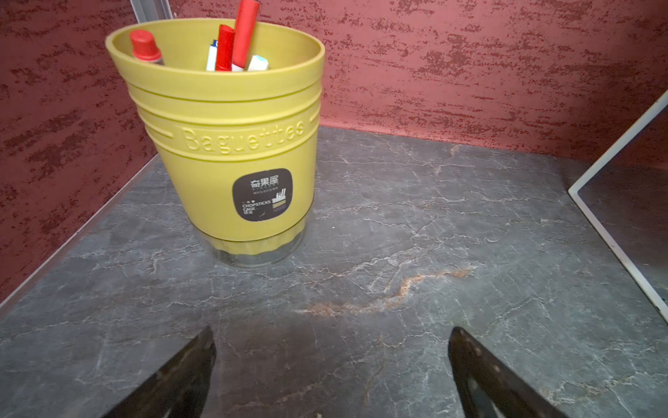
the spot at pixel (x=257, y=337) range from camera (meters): 0.176
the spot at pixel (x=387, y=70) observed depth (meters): 0.372
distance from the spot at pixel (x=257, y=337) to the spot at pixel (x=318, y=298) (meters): 0.054
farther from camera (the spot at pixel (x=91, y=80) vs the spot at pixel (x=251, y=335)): spot at pixel (x=91, y=80)
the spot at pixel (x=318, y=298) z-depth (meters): 0.201
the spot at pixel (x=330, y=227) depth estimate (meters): 0.255
